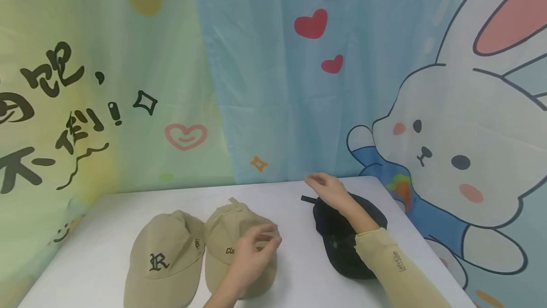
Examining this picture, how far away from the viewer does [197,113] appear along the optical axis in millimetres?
644

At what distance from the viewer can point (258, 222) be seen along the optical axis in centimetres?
56.6

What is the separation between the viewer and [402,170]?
719 millimetres

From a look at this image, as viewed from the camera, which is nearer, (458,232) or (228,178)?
(458,232)

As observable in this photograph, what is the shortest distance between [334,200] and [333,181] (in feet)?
0.173

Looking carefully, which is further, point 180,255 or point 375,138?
point 375,138

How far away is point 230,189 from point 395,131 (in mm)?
558

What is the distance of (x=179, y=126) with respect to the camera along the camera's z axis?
2.112 ft

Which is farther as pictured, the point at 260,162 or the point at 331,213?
the point at 260,162

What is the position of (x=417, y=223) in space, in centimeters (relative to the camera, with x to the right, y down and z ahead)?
(41.0, 22.1, 64.9)

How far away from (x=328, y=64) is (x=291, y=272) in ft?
1.882

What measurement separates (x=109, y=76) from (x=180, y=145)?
25.8 cm

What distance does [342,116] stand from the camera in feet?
2.254

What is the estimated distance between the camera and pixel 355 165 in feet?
2.703

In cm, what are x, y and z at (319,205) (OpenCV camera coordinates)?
(13.6, 17.2, 66.8)

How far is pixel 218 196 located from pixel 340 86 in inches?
21.18

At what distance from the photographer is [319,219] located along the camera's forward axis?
64.5 cm

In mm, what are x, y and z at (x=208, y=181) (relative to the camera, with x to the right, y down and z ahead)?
(-233, 111, 791)

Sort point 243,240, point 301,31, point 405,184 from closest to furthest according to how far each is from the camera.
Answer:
point 243,240
point 301,31
point 405,184

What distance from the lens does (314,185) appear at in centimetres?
52.8

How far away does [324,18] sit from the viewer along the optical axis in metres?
0.516

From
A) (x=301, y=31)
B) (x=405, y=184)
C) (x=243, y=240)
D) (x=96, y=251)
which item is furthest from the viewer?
(x=405, y=184)

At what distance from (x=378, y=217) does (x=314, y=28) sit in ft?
1.833
